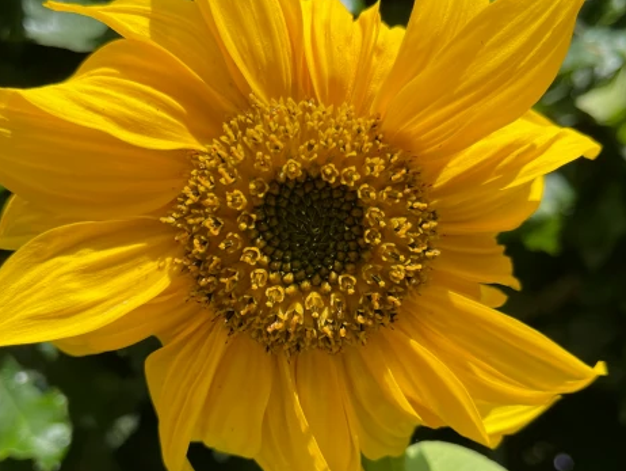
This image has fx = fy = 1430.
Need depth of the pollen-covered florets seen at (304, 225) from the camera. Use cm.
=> That's 30.5 centimeters.
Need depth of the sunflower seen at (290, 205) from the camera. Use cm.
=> That's 30.5 centimeters.
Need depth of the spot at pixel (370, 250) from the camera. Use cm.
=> That's 30.6 centimeters.
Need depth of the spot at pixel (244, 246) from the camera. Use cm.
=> That's 30.1 centimeters.
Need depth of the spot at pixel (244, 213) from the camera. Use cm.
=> That's 29.9 centimeters.
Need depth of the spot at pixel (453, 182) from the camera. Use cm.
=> That's 29.7 centimeters.
